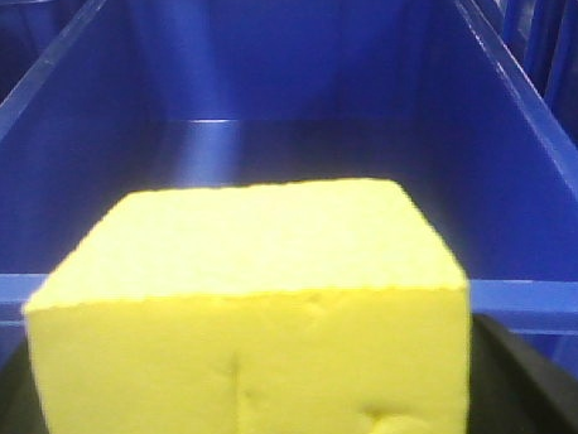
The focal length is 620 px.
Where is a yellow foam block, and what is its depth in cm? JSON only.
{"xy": [250, 338], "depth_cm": 7.3}
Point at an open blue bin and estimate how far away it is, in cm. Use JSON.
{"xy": [564, 303], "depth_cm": 26.6}
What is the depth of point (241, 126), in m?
0.729
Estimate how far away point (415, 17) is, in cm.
67.0
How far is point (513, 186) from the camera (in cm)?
41.3
